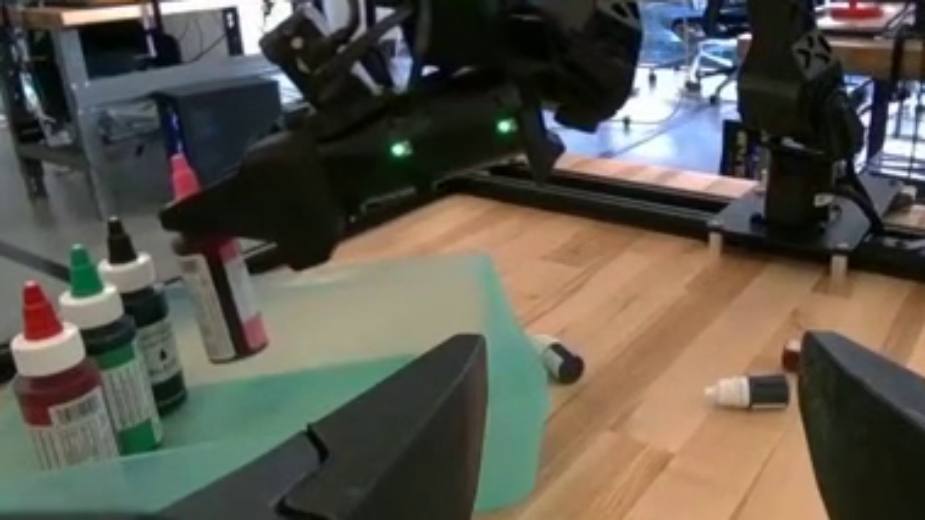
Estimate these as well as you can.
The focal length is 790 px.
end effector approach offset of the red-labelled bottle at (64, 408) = 21.4cm
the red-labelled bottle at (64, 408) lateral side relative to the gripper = left
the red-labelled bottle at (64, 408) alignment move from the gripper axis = 24.6cm to the left, 14.3cm down
